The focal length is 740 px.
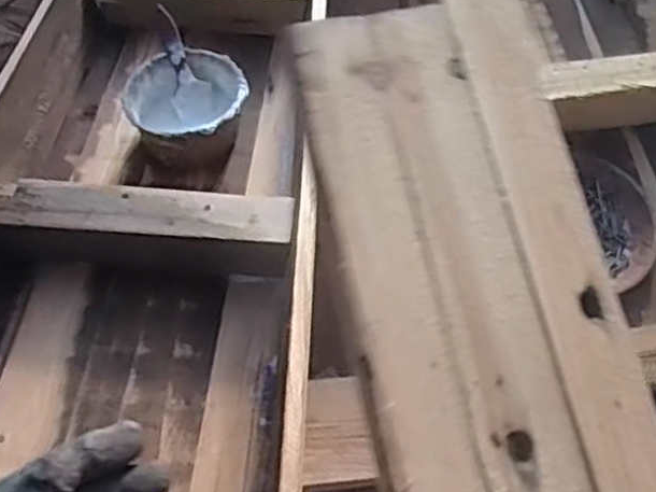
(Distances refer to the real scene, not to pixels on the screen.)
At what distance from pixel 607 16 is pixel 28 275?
2.664 feet

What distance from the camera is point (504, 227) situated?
509mm

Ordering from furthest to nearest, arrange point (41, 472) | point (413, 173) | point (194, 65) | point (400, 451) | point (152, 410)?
point (194, 65), point (152, 410), point (413, 173), point (400, 451), point (41, 472)

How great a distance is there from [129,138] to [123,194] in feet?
0.531

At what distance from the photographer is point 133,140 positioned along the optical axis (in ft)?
3.026

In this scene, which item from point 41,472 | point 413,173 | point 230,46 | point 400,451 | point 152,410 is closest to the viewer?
point 41,472

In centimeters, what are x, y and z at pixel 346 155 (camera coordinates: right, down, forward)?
(1.3, -6.2, 49.9)

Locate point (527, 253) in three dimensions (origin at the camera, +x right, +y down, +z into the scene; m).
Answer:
(0.137, 0.004, 0.507)

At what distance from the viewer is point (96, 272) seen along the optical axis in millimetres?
833

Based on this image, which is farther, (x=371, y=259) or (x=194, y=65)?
(x=194, y=65)

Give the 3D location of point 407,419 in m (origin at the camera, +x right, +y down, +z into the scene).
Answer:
(0.048, 0.102, 0.462)

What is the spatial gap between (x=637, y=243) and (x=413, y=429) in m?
0.501

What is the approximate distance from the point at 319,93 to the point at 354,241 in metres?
0.108

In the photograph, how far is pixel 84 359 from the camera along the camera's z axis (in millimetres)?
785

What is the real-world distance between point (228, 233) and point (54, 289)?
0.700 feet

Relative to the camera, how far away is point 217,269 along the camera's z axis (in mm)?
816

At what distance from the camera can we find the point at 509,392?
1.578 feet

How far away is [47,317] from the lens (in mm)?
811

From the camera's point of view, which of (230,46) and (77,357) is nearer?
(77,357)

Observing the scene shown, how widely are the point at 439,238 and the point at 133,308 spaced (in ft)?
1.402

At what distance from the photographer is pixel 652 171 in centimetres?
88.9

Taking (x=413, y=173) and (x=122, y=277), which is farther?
(x=122, y=277)

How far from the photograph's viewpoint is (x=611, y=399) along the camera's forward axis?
0.493 metres
